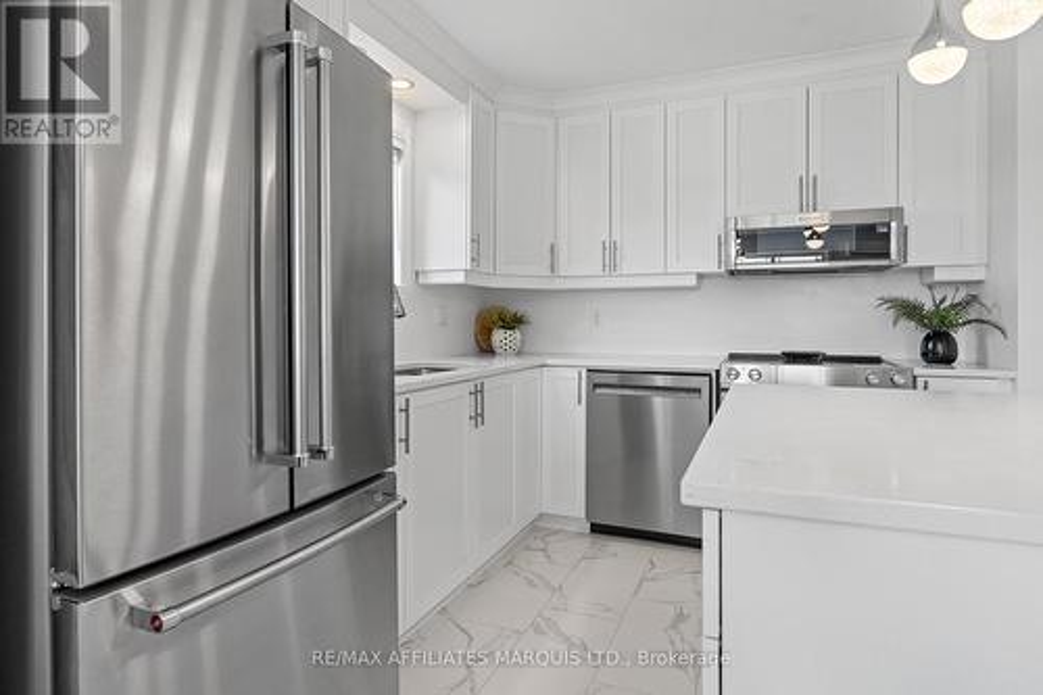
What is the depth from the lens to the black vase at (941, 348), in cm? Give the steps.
Edge pixels: (919, 348), (958, 348)
Real size parallel to the image plane ≈ 18.8 cm
Size in the image = 958 - 919 = 39 px
Focal length ≈ 600 px
Depth = focal length * real size / size in the image = 600 * 18.8 / 39 = 289.2 cm
